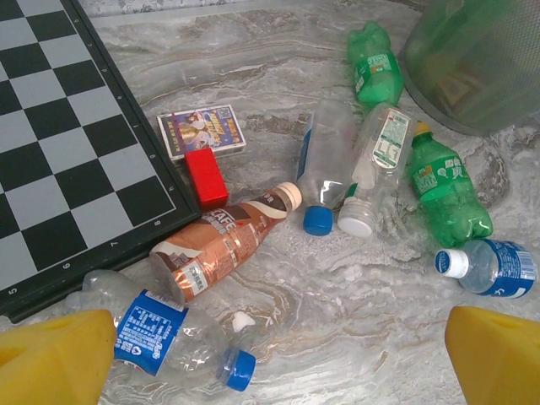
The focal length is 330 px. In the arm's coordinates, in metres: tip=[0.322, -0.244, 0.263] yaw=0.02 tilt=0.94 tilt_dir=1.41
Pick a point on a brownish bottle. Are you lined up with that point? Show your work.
Brownish bottle: at (221, 246)
Spot straight below the gripper: (221, 354)
Gap right in the image ≈ -0.007 m
Gap up in the image ≈ 0.085 m
Image right, in the arm's axes = (cos(yaw), sin(yaw)) = (cos(0.02), sin(0.02)) = (1.000, 0.020)
Image up, in the arm's axes = (-sin(yaw), cos(yaw)) = (-0.020, 1.000)
Move = gap right * image right + gap up * image up = -0.007 * (1.000, 0.020) + 0.085 * (-0.020, 1.000) = (-0.009, 0.085) m
New position = tip + move = (0.322, -0.244) + (-0.009, 0.085) = (0.313, -0.159) m
Length of the move = sqrt((-0.009)^2 + 0.085^2) = 0.085 m
Lined up (within 0.02 m)? 0.085 >= 0.02, so no
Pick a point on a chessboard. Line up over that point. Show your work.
Chessboard: at (59, 126)
Spot straight below the gripper: (221, 354)
Gap right in the image ≈ -0.171 m
Gap up in the image ≈ 0.197 m
Image right, in the arm's axes = (cos(yaw), sin(yaw)) = (cos(0.02), sin(0.02)) = (1.000, 0.020)
Image up, in the arm's axes = (-sin(yaw), cos(yaw)) = (-0.020, 1.000)
Move = gap right * image right + gap up * image up = -0.171 * (1.000, 0.020) + 0.197 * (-0.020, 1.000) = (-0.175, 0.194) m
New position = tip + move = (0.322, -0.244) + (-0.175, 0.194) = (0.147, -0.050) m
Length of the move = sqrt((-0.175)^2 + 0.194^2) = 0.261 m
Lined up already (within 0.02 m)? 0.261 >= 0.02, so no
